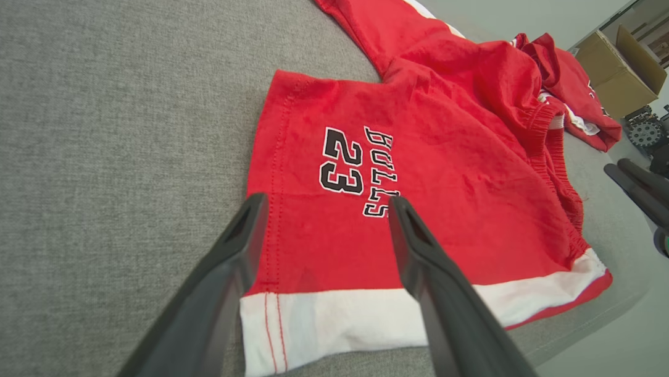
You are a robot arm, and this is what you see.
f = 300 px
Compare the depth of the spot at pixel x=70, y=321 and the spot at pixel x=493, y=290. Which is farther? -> spot at pixel x=493, y=290
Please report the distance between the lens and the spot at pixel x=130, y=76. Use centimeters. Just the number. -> 13.1
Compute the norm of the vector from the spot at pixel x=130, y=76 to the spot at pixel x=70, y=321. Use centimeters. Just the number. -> 10.4
